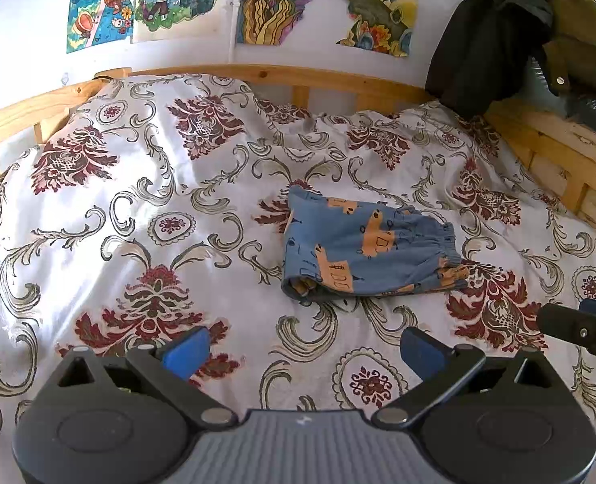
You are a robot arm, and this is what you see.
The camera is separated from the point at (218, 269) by 0.31 m.
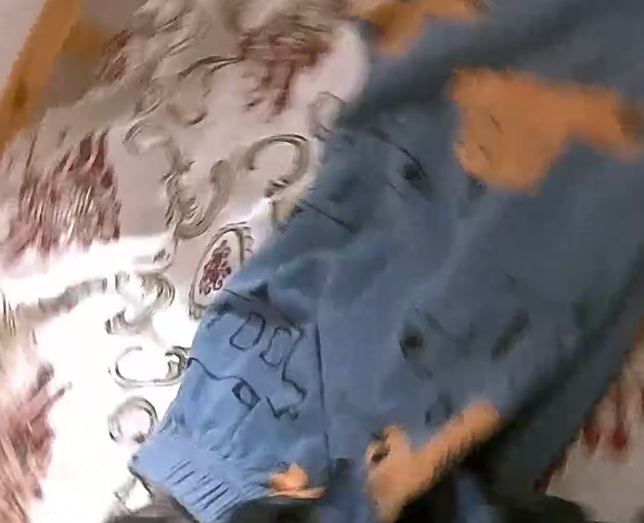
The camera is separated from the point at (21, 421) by 0.35 m.
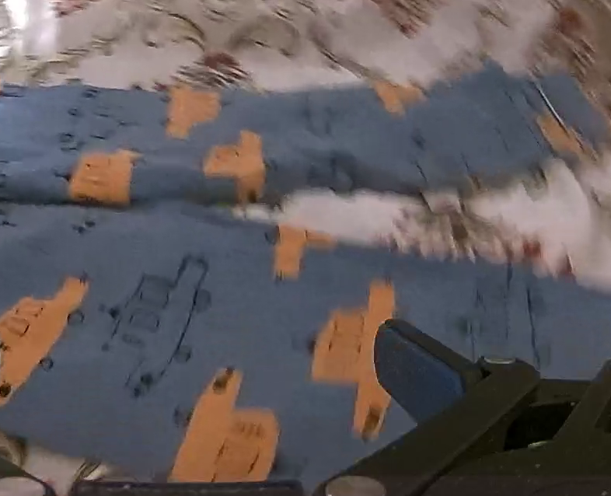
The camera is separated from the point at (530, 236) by 0.34 m.
